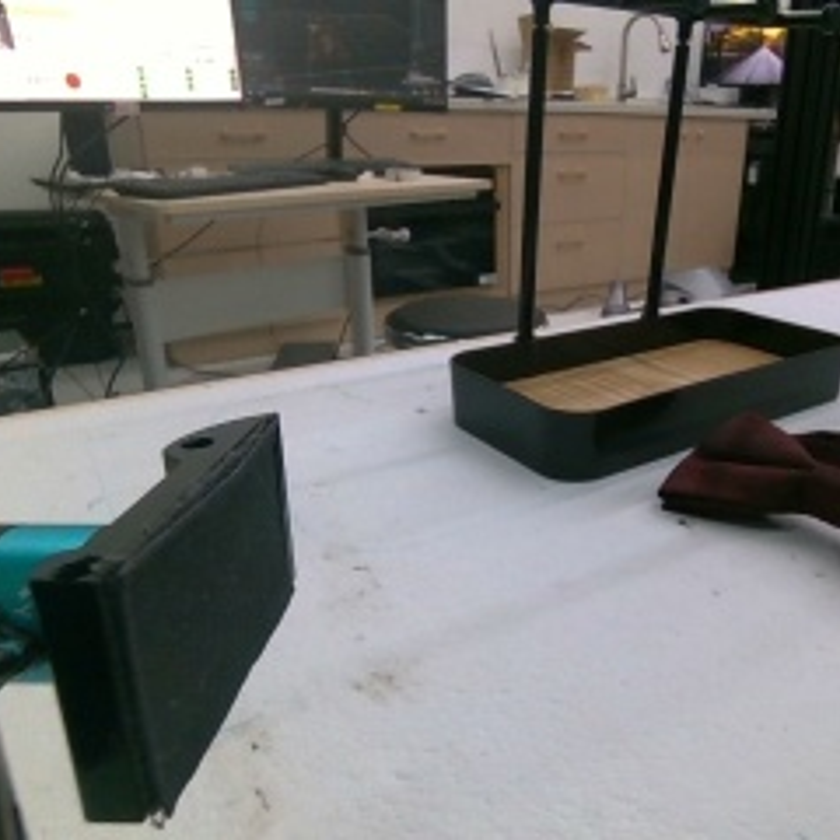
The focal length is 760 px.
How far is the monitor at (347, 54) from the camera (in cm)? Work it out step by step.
Actual size ≈ 51.5 cm
Opposite edges: (239, 54), (446, 54)
Size in the image = 446 - 239 = 207 px
Distance from the camera = focal length * actual size / size in the image = 760 * 51.5 / 207 = 189.1 cm
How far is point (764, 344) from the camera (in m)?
0.443
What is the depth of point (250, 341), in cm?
255.5
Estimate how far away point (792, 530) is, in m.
0.270
